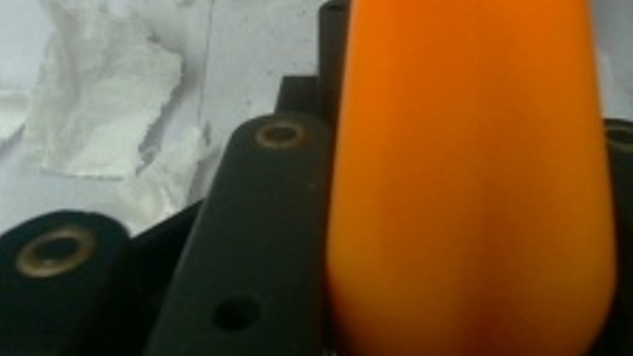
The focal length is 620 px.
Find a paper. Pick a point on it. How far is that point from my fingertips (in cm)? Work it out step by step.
Where the fingertips would meet: pixel (403, 78), depth: about 10.8 cm
Paper: pixel (108, 83), depth: about 18.7 cm
Ahead = object depth - fingertip depth = 18.7 - 10.8 = 7.9 cm
Right of the fingertips: about -8.6 cm
Down from the fingertips: about -0.2 cm
Distance = sqrt(ahead^2 + right^2 + down^2) = sqrt(7.9^2 + (-8.6)^2 + (-0.2)^2) = 11.7 cm
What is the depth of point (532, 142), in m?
0.065
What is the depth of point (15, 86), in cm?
19.8
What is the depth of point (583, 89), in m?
0.071
